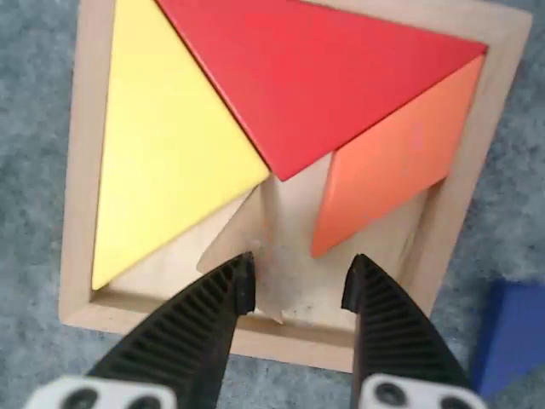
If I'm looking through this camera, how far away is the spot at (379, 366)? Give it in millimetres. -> Estimated at 80 mm.
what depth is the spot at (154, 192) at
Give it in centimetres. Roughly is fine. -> About 13 cm.
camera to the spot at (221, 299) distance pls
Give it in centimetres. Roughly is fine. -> Estimated at 10 cm.
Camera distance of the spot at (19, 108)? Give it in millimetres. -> Somewhere near 130 mm.
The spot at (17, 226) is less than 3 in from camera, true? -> No.
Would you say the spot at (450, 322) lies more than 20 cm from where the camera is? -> No.
